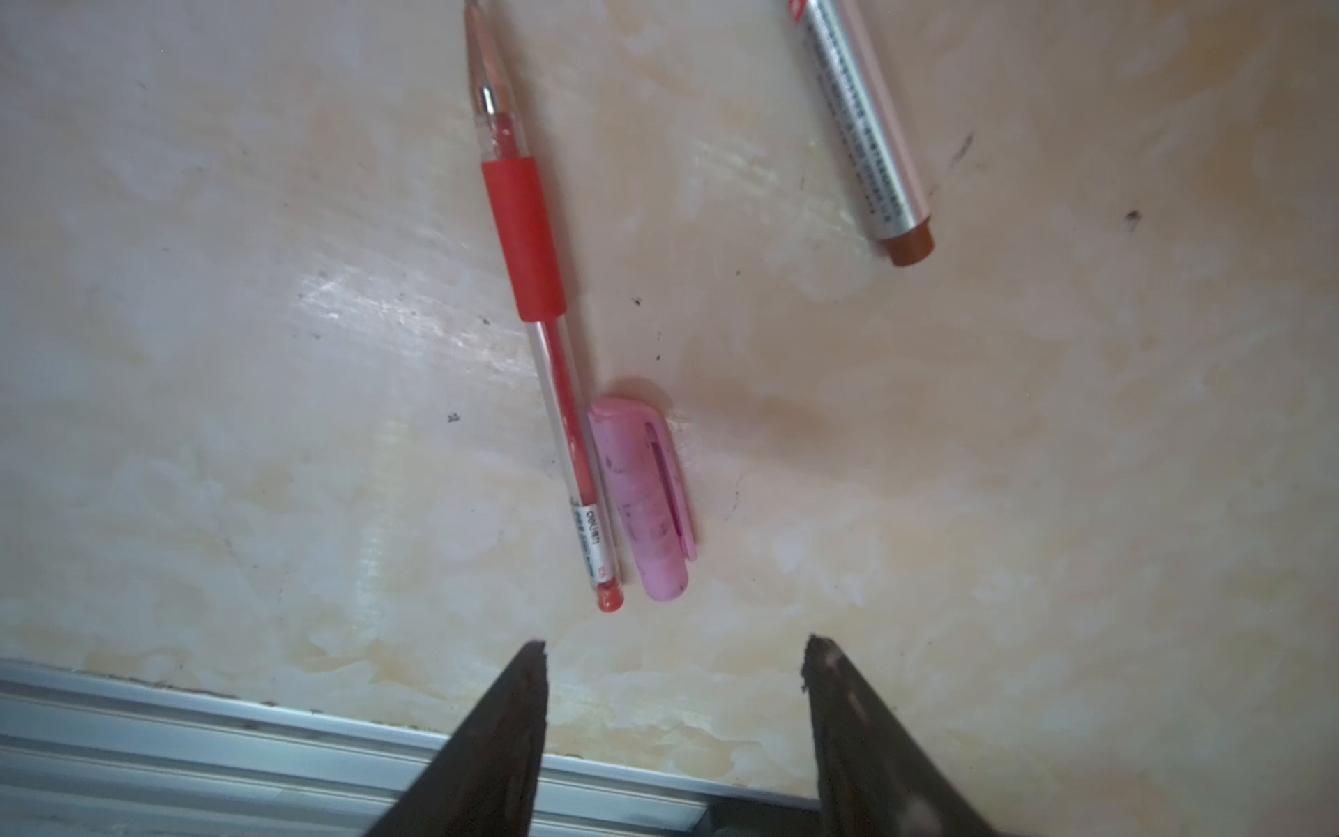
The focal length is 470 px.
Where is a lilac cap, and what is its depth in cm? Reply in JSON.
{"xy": [646, 499], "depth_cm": 12.0}
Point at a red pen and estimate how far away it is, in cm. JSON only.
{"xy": [535, 290], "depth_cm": 9.7}
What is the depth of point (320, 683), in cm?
15.6
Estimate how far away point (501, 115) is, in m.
0.086
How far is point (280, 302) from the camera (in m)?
0.104
